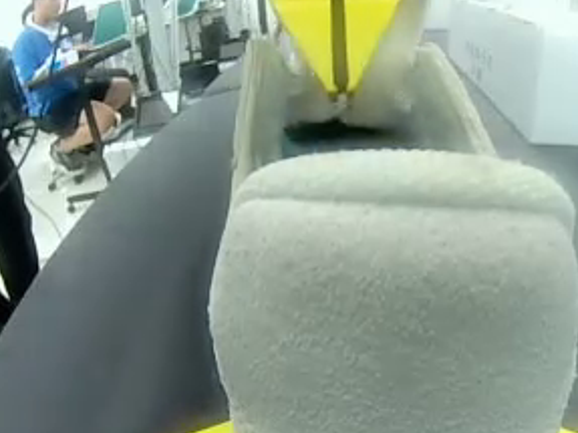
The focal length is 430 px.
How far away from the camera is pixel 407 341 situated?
0.198 ft

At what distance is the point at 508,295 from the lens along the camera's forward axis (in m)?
0.056

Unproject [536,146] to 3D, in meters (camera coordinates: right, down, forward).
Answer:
(0.202, -0.065, 0.309)

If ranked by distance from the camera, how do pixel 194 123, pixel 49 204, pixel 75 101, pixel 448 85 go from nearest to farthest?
pixel 448 85, pixel 194 123, pixel 75 101, pixel 49 204

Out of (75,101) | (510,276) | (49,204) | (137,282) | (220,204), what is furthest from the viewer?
(49,204)

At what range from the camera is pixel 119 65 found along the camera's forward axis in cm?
247.8

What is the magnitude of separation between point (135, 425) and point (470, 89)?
1.550ft

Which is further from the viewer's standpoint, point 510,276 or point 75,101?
point 75,101

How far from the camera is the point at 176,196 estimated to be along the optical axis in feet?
1.038

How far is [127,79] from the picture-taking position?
237.1 centimetres

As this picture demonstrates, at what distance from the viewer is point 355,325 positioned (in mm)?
62

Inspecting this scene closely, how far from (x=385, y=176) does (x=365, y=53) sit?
0.078m

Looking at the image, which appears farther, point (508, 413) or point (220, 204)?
point (220, 204)

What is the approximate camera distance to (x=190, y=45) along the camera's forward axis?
370.0 cm

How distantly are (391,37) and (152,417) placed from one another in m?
0.166

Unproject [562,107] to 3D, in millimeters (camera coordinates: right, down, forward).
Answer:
(216, -98, 289)

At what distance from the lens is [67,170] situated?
2584mm

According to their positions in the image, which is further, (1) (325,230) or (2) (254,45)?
(2) (254,45)

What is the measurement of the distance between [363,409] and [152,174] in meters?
0.337

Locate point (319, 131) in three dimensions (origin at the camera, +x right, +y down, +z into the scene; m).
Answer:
(0.009, -0.028, 0.140)

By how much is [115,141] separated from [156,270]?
189.9 centimetres

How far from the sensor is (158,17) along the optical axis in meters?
1.946

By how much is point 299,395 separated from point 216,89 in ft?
1.907
